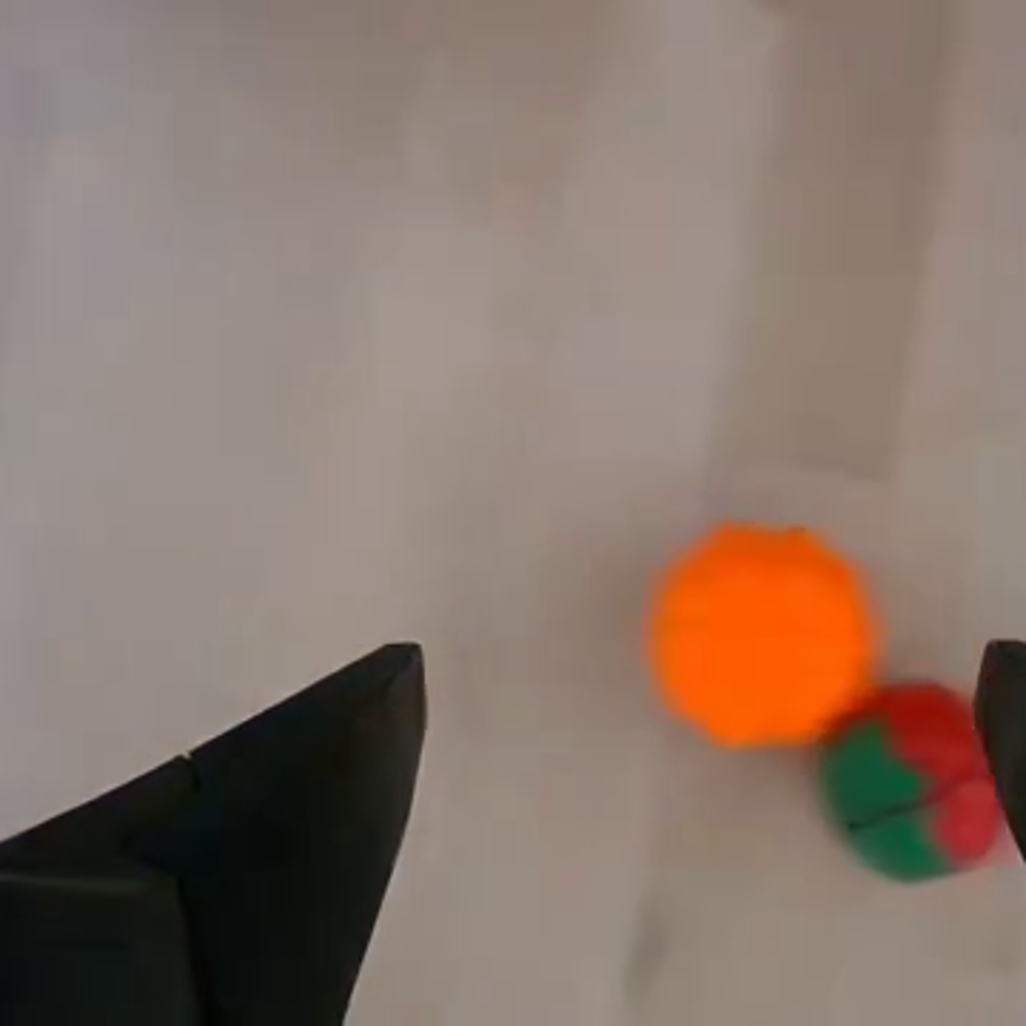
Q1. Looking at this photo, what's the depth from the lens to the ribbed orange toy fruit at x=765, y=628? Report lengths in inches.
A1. 7.7

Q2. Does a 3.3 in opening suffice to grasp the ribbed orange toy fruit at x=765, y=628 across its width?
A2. yep

